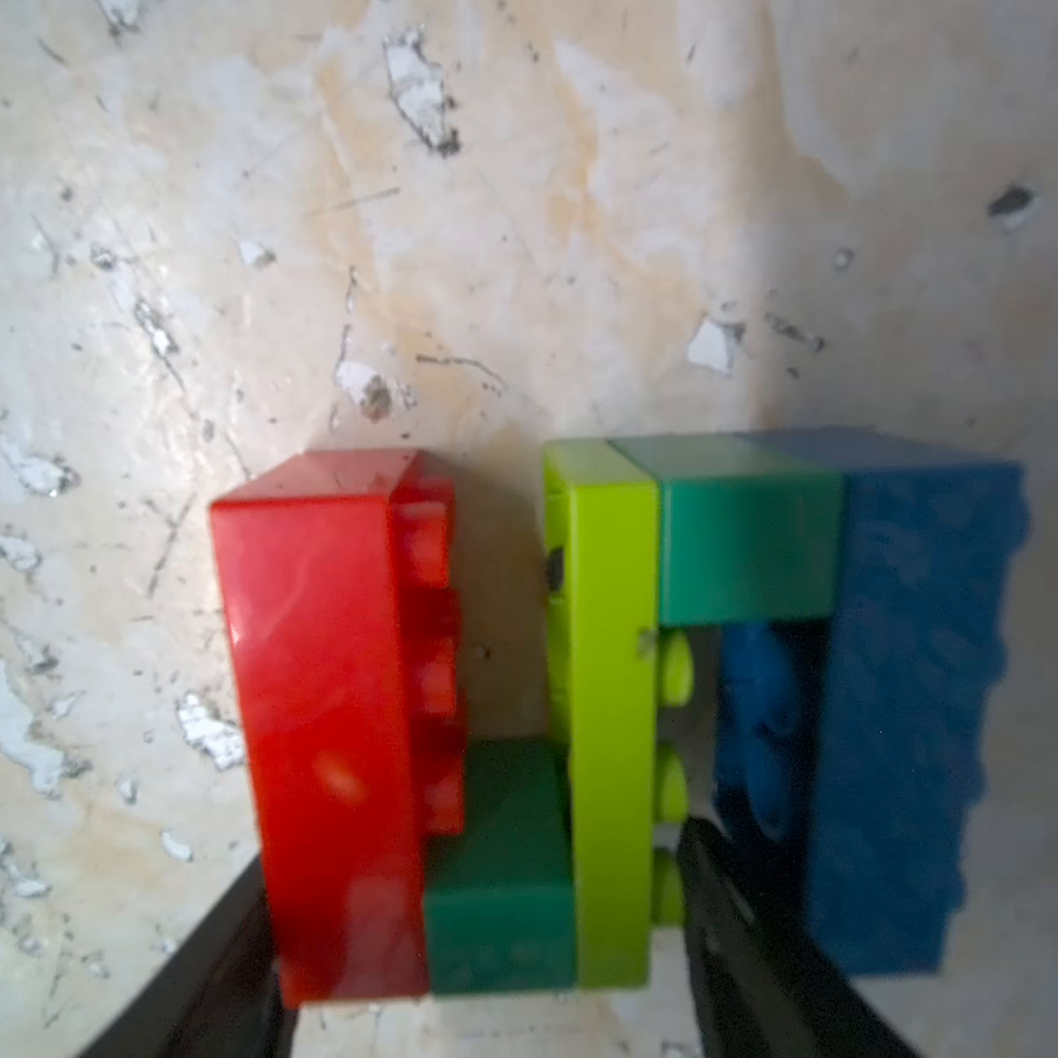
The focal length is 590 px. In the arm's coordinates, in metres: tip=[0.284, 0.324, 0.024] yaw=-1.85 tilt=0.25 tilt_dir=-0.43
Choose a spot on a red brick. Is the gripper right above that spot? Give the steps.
Red brick: pixel (322, 733)
Where the gripper would land: (482, 853)
Error right in the picture ≈ -0.019 m
Error up in the picture ≈ 0.033 m
Picture right, in the arm's axes = (cos(yaw), sin(yaw)) = (cos(-1.85), sin(-1.85)) = (-0.276, -0.961)
Picture up, in the arm's axes = (-sin(yaw), cos(yaw)) = (0.961, -0.276)
Move = error right × picture right + error up × picture up = -0.019 × (-0.276, -0.961) + 0.033 × (0.961, -0.276) = (0.037, 0.009) m
Target = tip + move = (0.284, 0.324) + (0.037, 0.009) = (0.321, 0.333) m
Length of the move = √(0.037² + 0.009²) = 0.038 m
Lined up (within 0.02 m)? 0.038 ≥ 0.02, so no
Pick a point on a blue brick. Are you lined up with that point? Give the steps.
Blue brick: pixel (908, 716)
Where the gripper would land: (482, 853)
Error right in the picture ≈ 0.046 m
Error up in the picture ≈ 0.036 m
Picture right, in the arm's axes = (cos(yaw), sin(yaw)) = (cos(-1.85), sin(-1.85)) = (-0.276, -0.961)
Picture up, in the arm's axes = (-sin(yaw), cos(yaw)) = (0.961, -0.276)
Move = error right × picture right + error up × picture up = 0.046 × (-0.276, -0.961) + 0.036 × (0.961, -0.276) = (0.022, -0.054) m
Target = tip + move = (0.284, 0.324) + (0.022, -0.054) = (0.306, 0.270) m
Length of the move = √(0.022² + (-0.054)²) = 0.058 m
Lined up (within 0.02 m)? 0.058 ≥ 0.02, so no
